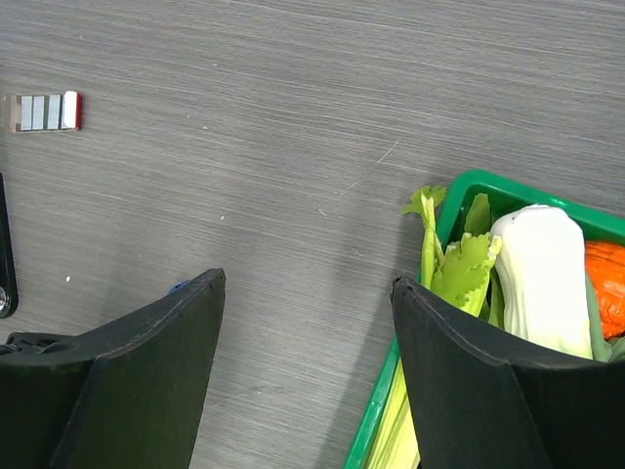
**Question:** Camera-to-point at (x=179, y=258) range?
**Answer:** Approx. 14.5 inches

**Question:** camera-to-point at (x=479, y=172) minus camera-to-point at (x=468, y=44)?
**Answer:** Approx. -2.5 inches

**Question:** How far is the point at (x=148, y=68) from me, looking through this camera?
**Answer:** Approx. 15.2 inches

